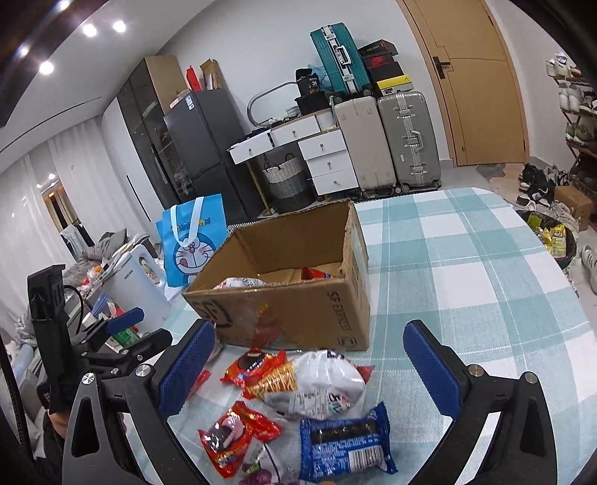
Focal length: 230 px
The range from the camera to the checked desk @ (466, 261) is 28 centimetres.
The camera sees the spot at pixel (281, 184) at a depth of 204 centimetres.
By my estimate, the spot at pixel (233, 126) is 203 centimetres from the camera.
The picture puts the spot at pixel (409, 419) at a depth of 16 centimetres.
